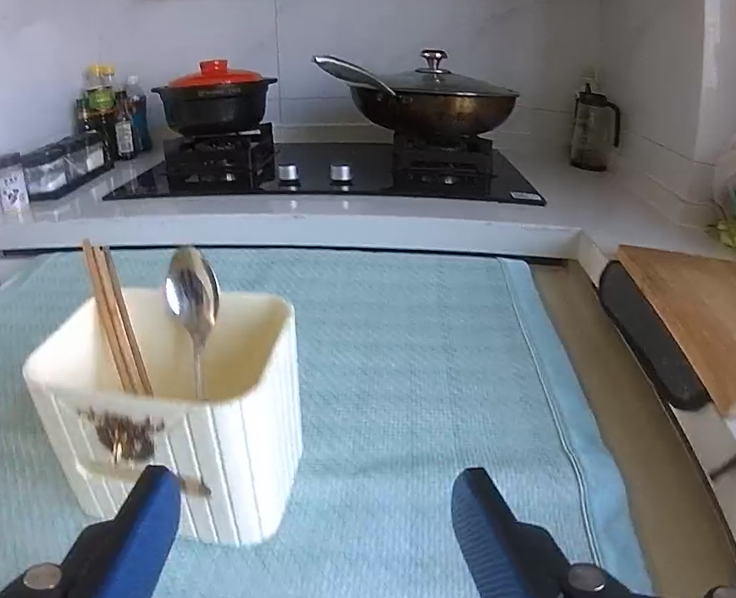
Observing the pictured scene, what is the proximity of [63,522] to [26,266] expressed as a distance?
1.863 ft

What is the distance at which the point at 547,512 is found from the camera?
34.1cm

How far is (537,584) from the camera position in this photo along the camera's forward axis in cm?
7.1

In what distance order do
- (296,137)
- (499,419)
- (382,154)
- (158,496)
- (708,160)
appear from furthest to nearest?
(296,137)
(382,154)
(708,160)
(499,419)
(158,496)

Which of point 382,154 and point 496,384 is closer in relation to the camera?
point 496,384

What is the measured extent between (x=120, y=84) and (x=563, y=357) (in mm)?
1229

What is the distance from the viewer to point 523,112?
1.175 meters

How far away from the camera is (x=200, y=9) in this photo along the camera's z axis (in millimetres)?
1095

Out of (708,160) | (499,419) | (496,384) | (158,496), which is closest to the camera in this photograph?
(158,496)

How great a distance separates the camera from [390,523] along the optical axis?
335mm

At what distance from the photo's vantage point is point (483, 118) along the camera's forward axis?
2.806 ft

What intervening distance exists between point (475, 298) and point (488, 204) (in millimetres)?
215

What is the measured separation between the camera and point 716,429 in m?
0.334

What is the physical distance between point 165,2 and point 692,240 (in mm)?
1252

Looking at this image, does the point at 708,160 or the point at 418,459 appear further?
the point at 708,160

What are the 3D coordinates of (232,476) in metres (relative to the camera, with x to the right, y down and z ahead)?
(-0.076, 0.100, 0.275)

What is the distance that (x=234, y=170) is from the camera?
93.1 centimetres

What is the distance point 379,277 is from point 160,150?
0.833m

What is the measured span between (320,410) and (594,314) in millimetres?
376

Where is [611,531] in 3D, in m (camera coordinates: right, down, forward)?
(0.181, 0.163, 0.321)

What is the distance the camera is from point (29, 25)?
2.714ft

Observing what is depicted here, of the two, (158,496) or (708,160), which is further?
(708,160)

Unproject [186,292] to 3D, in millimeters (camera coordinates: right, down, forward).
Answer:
(-122, -5, 339)
